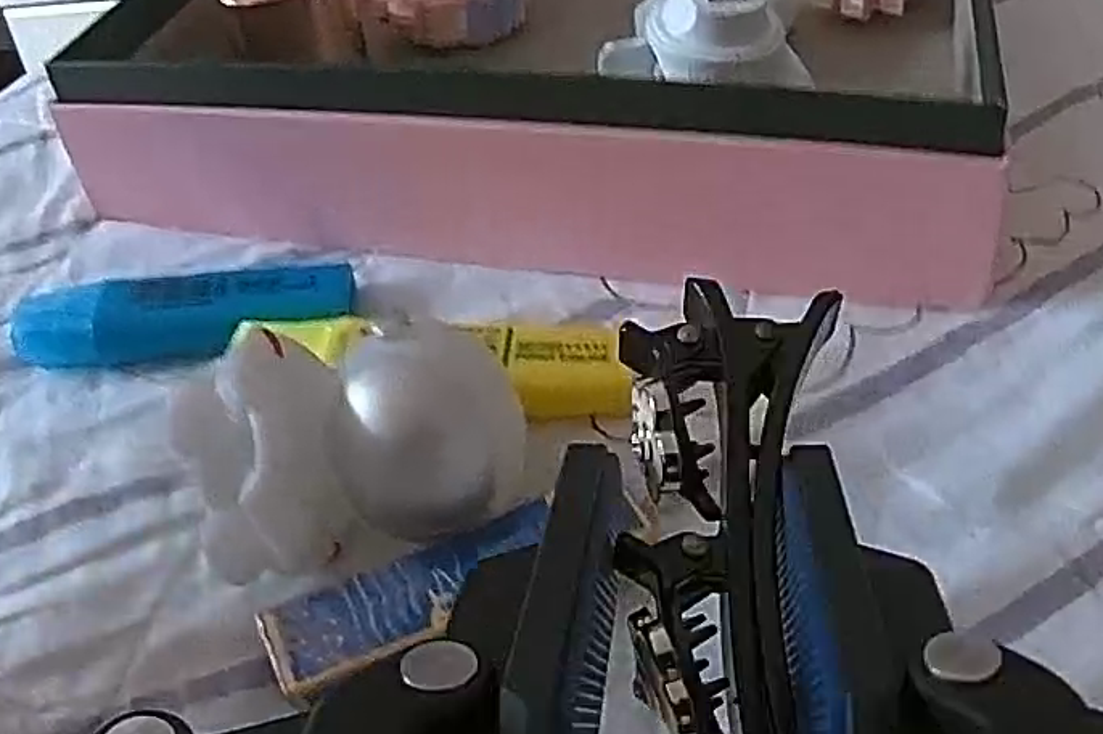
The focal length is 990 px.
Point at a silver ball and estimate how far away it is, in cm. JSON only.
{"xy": [428, 437], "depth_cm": 17.6}
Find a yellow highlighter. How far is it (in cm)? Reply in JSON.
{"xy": [561, 373], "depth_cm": 21.7}
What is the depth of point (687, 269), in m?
0.25
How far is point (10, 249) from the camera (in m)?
0.27
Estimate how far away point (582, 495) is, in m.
0.10
